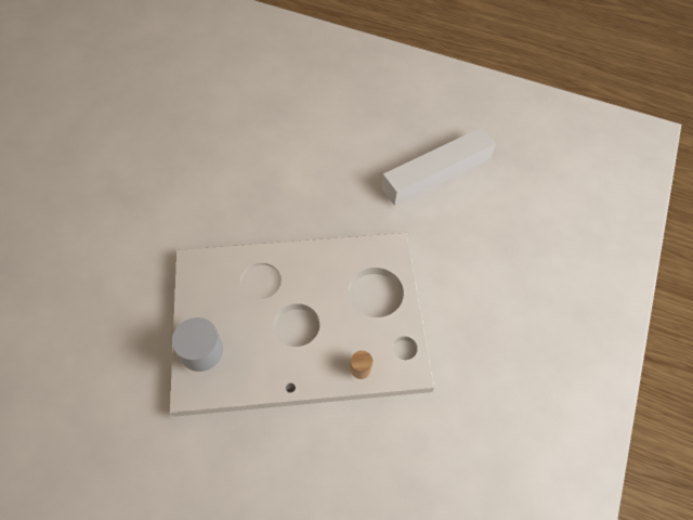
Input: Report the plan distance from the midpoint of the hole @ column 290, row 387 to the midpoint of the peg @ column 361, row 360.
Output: Around 5.6 centimetres.
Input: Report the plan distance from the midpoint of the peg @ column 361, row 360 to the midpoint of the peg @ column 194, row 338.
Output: Around 12.5 centimetres.
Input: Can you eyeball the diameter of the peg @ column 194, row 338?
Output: Around 3.3 centimetres.
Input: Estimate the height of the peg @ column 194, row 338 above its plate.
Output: Around 2.7 centimetres.
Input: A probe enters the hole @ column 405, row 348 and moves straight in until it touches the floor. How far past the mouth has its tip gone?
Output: Around 0.8 centimetres.
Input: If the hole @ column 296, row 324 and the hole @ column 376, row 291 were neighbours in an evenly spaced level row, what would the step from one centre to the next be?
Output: Around 7.1 centimetres.
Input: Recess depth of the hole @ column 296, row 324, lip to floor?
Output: Around 1.1 centimetres.
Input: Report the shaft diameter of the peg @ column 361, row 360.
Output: Around 1.6 centimetres.
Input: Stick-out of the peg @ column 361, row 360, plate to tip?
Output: Around 1.8 centimetres.
